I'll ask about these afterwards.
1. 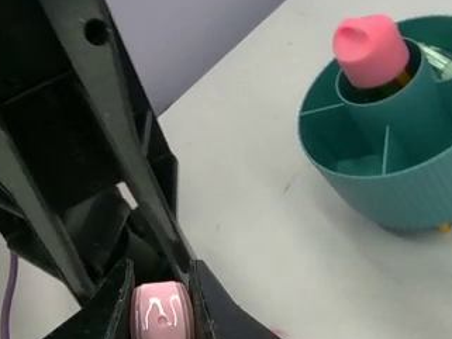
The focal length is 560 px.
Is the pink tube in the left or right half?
right
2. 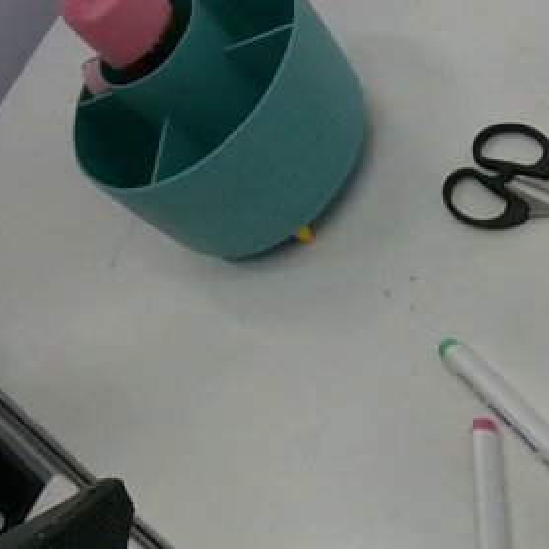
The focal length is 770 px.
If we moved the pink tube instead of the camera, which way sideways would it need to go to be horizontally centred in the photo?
right
